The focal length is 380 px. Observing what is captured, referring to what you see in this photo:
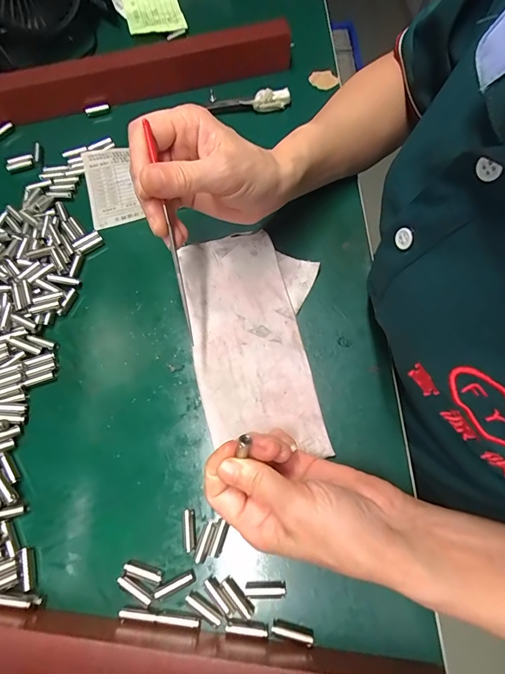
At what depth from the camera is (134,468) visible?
0.268m

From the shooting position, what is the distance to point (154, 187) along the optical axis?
0.213m

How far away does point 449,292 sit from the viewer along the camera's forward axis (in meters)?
0.165

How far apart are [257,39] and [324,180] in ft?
0.649

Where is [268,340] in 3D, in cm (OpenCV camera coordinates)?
(1.2, 0.2, 29.6)

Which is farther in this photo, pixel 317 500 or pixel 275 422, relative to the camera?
pixel 275 422

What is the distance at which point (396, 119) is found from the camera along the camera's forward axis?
1.053 feet

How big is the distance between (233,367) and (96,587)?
0.169 meters

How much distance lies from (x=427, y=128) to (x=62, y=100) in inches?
14.61

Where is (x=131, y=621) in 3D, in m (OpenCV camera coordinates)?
(-0.073, 0.172, 0.228)

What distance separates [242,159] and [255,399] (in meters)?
0.162

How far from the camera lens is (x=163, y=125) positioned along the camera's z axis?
0.221m

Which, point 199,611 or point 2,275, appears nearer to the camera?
point 199,611

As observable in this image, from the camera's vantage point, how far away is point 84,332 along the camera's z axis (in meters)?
0.310

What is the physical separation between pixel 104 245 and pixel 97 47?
28.0 centimetres

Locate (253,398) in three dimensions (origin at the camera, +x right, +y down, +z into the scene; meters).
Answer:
(0.001, 0.046, 0.279)

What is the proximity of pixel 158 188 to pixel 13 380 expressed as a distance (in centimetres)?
18.7

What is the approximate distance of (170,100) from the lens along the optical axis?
1.382ft

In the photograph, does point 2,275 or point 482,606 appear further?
point 2,275

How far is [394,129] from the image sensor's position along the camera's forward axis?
1.074 ft

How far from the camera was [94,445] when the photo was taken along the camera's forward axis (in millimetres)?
276

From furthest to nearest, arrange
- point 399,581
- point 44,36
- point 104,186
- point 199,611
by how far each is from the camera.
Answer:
point 44,36
point 104,186
point 199,611
point 399,581

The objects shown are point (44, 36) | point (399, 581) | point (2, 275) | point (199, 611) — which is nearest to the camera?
point (399, 581)
